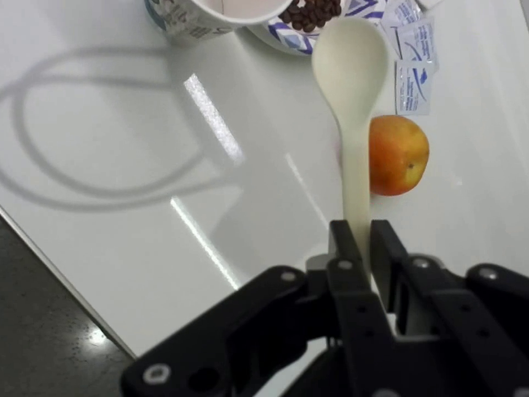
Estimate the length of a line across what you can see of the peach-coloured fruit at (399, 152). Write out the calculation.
Actual size ~ 7.2 cm
Endpoints: (399, 116), (399, 194)
Size in pixels = 194 - 116 = 78 px
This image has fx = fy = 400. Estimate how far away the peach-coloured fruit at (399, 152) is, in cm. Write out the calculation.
Distance = focal length * actual size / size in pixels = 400 * 7.2 / 78 = 36.9 cm
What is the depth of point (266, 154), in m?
0.365
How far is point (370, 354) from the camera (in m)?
0.081
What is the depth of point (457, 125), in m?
0.478
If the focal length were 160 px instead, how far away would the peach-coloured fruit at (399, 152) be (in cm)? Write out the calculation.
Distance = focal length * actual size / size in pixels = 160 * 7.2 / 78 = 14.8 cm
